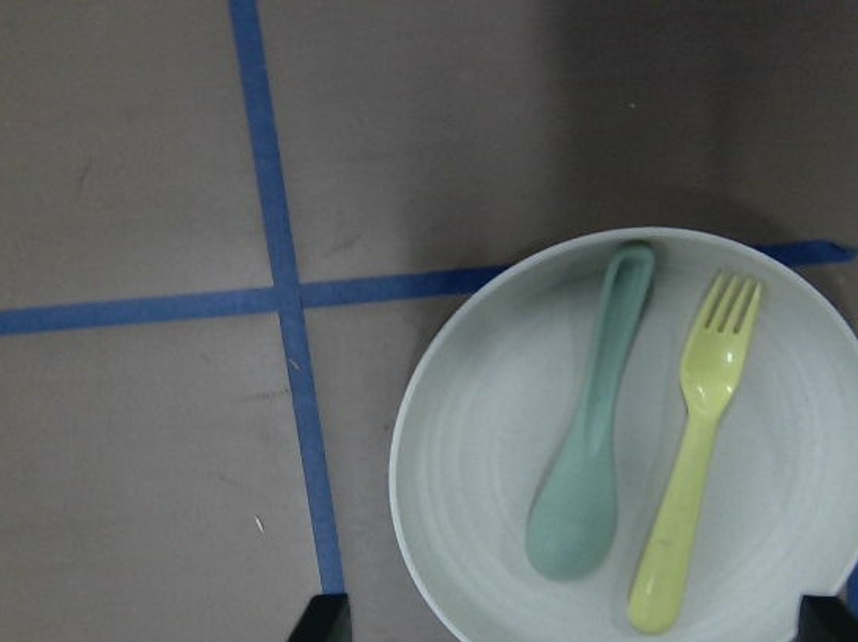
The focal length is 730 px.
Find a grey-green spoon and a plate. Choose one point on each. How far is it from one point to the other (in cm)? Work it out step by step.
Grey-green spoon: pixel (572, 518), depth ≈ 29.8 cm
Plate: pixel (792, 501), depth ≈ 30.5 cm
Difference in the image plane ≈ 9.3 cm
Depth difference = 30.5 − 29.8 = 0.7 cm
Total distance = √(difference in the image plane² + depth difference²) = √(9.3² + 0.7²) = 9.3 cm
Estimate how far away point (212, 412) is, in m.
0.284
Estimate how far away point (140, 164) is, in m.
0.260
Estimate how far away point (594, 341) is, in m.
0.281
